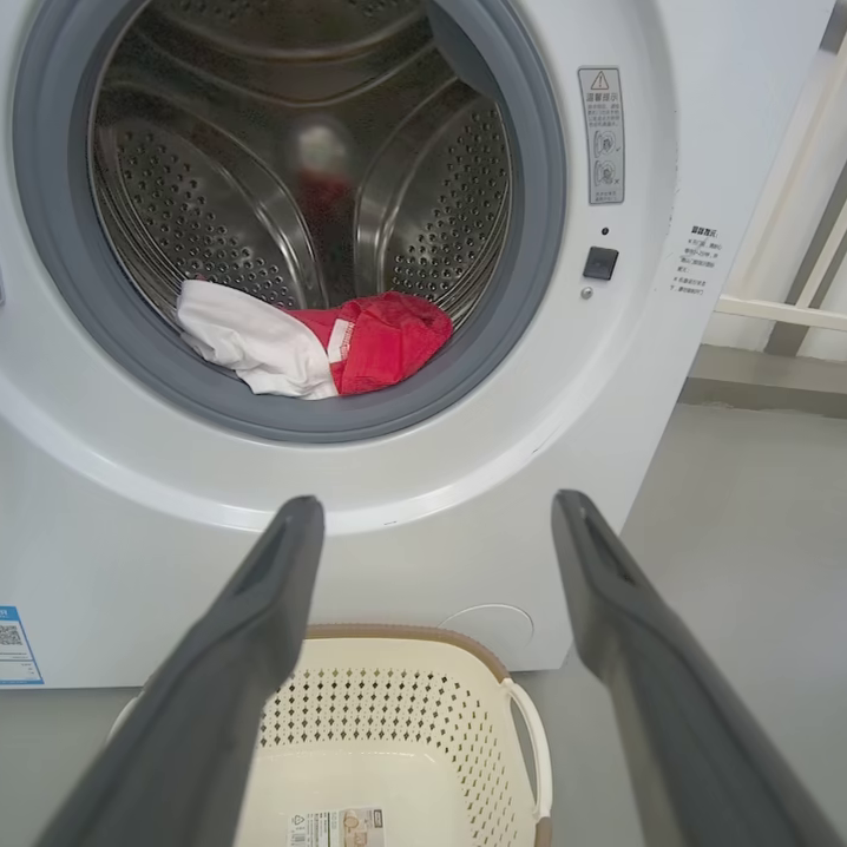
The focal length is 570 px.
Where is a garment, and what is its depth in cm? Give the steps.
Location: (248, 337)
Opposite edges: (236, 373), (279, 309)
Apparent size = sqrt((279 - 236)**2 + (373 - 309)**2) = 77 px
True size ~ 5.7 cm
Distance = focal length * true size / apparent size = 570 * 5.7 / 77 = 42.2 cm
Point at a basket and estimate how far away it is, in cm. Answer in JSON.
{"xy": [389, 750], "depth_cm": 54.5}
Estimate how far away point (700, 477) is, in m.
1.15
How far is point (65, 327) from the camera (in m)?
0.37
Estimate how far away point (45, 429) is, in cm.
39.4
